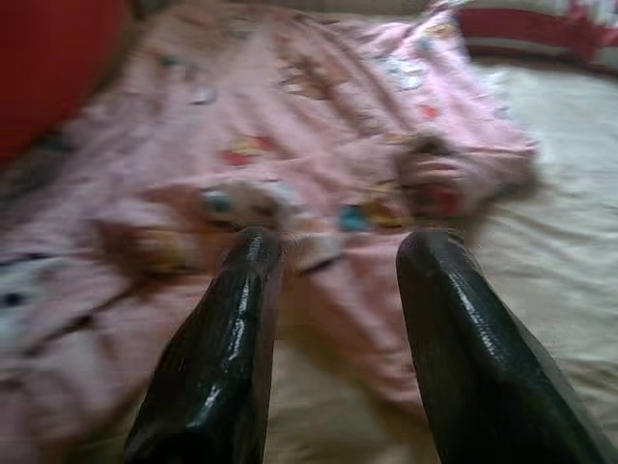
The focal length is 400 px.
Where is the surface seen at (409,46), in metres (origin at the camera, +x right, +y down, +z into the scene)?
(0.257, -0.478, 0.997)

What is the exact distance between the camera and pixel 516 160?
0.611m

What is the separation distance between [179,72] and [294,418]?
2.355 ft

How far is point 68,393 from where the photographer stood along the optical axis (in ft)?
1.071

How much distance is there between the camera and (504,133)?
0.689m

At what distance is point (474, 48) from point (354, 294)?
92.4cm

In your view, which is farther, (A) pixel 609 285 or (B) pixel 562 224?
(B) pixel 562 224

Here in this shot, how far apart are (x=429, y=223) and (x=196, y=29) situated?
85.4cm

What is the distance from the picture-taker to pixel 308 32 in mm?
1073

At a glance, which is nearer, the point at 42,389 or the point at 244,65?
the point at 42,389

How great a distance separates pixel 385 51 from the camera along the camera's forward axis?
3.289ft

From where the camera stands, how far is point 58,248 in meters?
0.443

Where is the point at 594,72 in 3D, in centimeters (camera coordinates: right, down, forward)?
(71.5, -40.1, 96.4)

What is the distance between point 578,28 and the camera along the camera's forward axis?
0.938 m

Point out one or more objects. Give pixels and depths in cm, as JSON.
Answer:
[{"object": "pink folds", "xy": [319, 164], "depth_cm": 55.5}]

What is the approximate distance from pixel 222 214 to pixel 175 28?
76.5 cm

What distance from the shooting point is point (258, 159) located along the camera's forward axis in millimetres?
623

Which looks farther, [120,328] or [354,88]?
[354,88]
